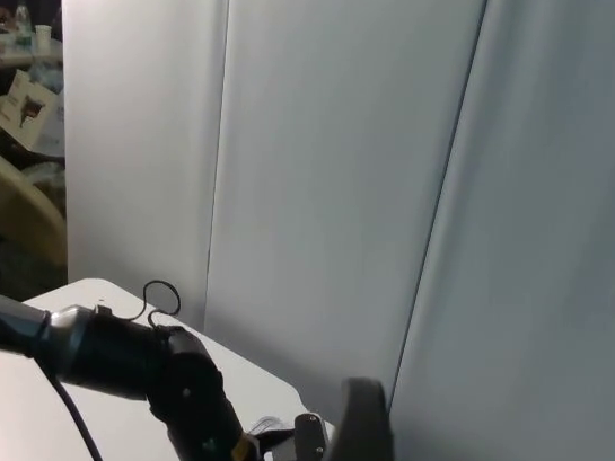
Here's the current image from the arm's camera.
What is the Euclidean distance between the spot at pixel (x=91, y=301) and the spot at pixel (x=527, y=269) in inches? 30
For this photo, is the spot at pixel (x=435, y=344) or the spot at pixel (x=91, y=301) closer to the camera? spot at pixel (x=435, y=344)
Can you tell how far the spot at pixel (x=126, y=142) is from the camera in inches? 50
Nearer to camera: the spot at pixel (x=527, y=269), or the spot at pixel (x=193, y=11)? spot at pixel (x=527, y=269)
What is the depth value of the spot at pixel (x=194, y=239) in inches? 48
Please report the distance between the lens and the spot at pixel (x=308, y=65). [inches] 38
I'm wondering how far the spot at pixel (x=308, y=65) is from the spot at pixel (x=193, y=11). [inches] 9
